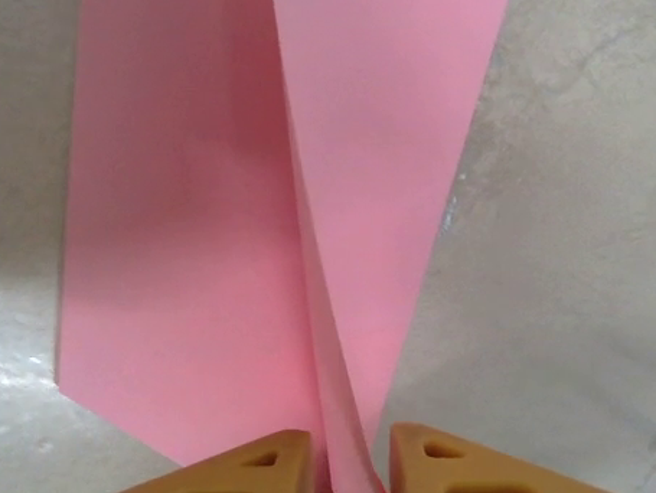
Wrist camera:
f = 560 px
Prompt: distance from camera to the spot at [404, 88] (centimeters)? Just the number.
Response: 13.1

Prompt: In terms of distance to the camera, which is greater: the spot at [607, 163] or the creased pink paper at pixel [176, 191]?
Response: spot at [607, 163]

Prompt: checking depth order, the spot at [570, 317] or the spot at [149, 162] nearer the camera?
Response: spot at [149, 162]

Prompt: Compute the depth difference, the spot at [486, 371] minus the spot at [439, 487]. Measure in centimeters. Just the number.
Response: 14.4

Prompt: Compute the depth of the spot at [290, 19] in camera coordinates. Measure in centimeters. Just the number.
Response: 10.8

